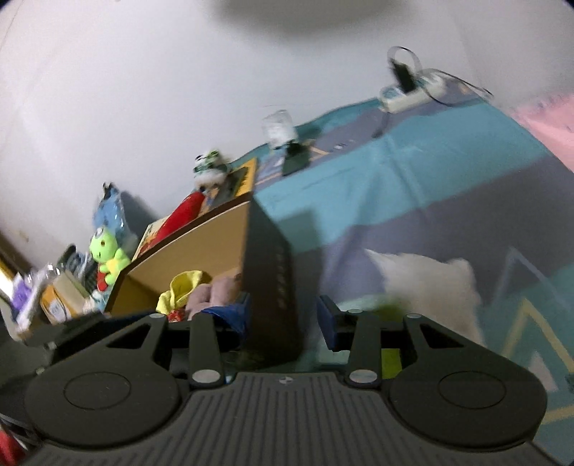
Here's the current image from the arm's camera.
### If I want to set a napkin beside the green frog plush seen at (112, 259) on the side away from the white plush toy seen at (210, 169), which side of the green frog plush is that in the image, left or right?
Left

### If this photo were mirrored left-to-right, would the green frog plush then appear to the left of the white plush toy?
No

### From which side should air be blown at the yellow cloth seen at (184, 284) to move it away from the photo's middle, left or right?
Right

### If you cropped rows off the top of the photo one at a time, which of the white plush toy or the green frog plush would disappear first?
The white plush toy

